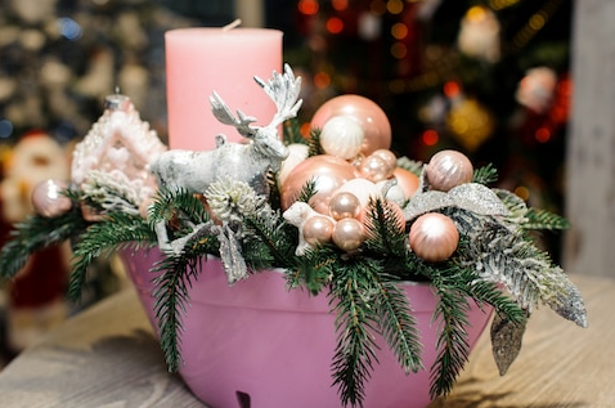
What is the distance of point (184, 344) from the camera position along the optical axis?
0.85 m

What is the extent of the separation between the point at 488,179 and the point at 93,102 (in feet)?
6.97

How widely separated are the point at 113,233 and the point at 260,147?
15 cm

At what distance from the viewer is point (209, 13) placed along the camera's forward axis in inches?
132

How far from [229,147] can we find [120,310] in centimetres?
43

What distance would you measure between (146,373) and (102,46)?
201cm

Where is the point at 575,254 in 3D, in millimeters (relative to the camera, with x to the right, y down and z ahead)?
(611, 115, 2076)

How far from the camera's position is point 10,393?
892 mm

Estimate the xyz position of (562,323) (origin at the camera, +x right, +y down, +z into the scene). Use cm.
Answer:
(31, 14, 109)

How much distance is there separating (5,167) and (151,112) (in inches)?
21.5

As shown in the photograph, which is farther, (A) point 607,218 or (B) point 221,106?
(A) point 607,218

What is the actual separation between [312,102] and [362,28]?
11.1 inches

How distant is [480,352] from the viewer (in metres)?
1.00

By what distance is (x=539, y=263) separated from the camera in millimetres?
722

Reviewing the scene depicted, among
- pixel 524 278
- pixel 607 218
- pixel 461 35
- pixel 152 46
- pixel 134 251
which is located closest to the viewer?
pixel 524 278

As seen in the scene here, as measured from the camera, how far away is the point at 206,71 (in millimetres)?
873

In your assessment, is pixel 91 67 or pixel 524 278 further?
pixel 91 67

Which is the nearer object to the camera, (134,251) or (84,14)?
(134,251)

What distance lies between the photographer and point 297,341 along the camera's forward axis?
0.77m

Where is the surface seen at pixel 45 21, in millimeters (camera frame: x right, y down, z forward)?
(-778, -543, 2685)

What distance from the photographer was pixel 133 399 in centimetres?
88

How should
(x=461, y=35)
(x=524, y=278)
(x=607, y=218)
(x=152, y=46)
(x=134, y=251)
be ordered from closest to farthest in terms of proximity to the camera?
(x=524, y=278), (x=134, y=251), (x=607, y=218), (x=461, y=35), (x=152, y=46)

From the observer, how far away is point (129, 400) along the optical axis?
2.87 ft
